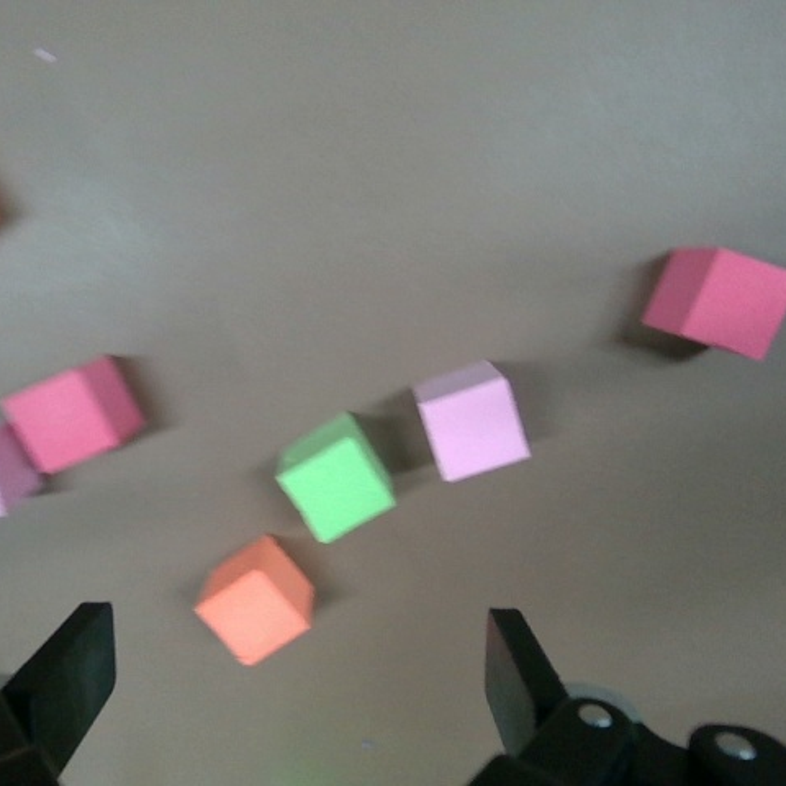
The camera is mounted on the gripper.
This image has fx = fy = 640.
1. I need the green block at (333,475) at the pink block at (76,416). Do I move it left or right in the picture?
left
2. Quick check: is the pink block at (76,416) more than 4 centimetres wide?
yes
